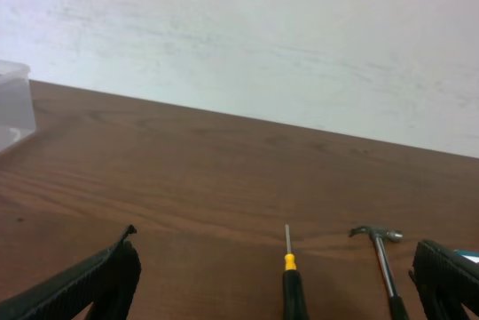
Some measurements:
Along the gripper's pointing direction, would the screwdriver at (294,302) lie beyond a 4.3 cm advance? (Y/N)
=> Y
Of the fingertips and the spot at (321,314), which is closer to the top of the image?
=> the fingertips
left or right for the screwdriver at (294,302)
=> right
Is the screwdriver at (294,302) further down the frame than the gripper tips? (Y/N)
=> Y
